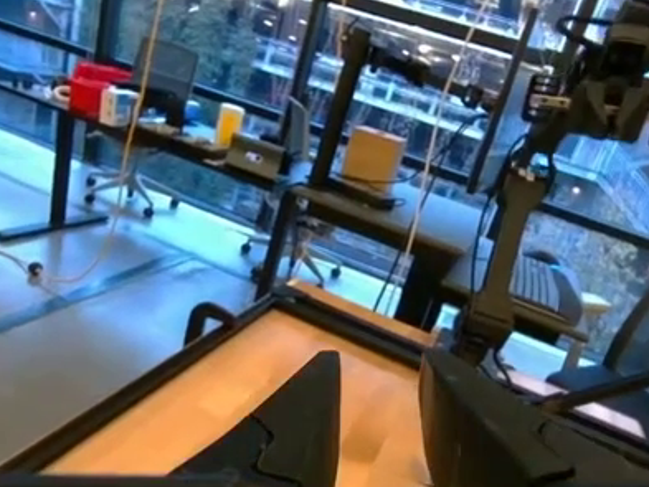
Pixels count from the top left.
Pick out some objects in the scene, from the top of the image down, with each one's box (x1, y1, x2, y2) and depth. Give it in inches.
1. black office chair: [84, 38, 198, 218], 128.2 in
2. red box: [73, 61, 132, 84], 93.0 in
3. red box: [69, 78, 111, 119], 88.4 in
4. yellow cup: [216, 104, 246, 147], 87.7 in
5. black desk: [256, 185, 479, 329], 52.5 in

